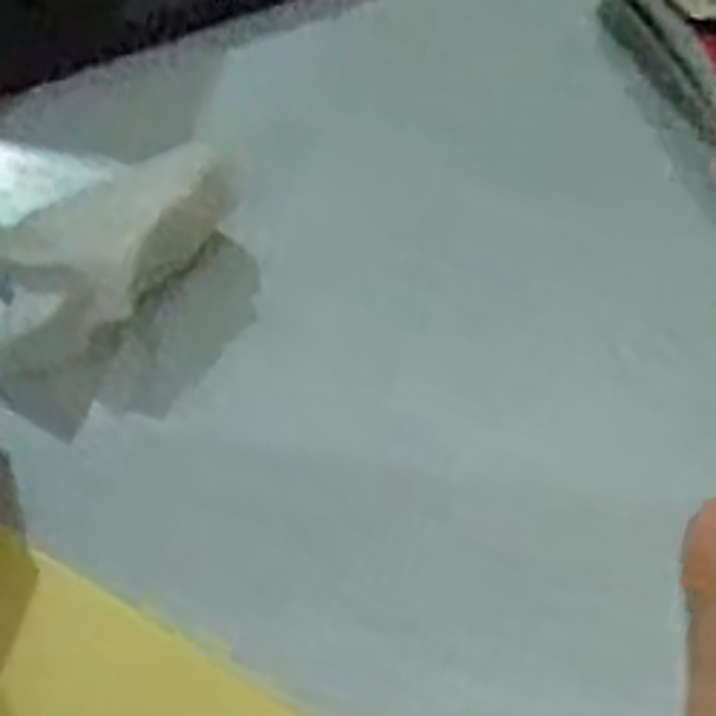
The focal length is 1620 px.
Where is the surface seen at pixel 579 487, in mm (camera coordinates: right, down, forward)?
(51, 30, 380)

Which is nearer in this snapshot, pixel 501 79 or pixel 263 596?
pixel 263 596

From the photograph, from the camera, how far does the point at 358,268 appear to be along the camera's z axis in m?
0.420

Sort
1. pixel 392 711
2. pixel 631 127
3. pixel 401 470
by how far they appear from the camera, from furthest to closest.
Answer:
1. pixel 631 127
2. pixel 401 470
3. pixel 392 711

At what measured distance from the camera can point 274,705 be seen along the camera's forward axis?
345 millimetres

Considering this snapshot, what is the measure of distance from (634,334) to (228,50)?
0.144m

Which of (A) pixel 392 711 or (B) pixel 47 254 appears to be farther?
(B) pixel 47 254

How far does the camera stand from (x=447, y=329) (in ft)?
1.347

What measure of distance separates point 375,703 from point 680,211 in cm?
15.9

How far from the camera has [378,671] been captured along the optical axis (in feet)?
1.160

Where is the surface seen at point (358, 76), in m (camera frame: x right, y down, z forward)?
(0.000, -0.079, 0.458)

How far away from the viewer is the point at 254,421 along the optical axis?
1.282 ft

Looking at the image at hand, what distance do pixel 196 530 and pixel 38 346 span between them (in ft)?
0.206

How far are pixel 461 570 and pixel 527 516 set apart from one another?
0.020 metres

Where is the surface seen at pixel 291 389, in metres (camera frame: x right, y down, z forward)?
(-0.016, 0.008, 0.396)

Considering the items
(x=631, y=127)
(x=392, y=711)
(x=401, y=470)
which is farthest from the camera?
(x=631, y=127)

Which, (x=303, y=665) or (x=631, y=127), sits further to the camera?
(x=631, y=127)

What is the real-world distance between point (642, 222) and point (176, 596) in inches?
6.25

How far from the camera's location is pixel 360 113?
0.451 meters

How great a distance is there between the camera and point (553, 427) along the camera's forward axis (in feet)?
1.287

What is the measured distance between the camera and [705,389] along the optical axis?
1.306 ft

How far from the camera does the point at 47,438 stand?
0.383m
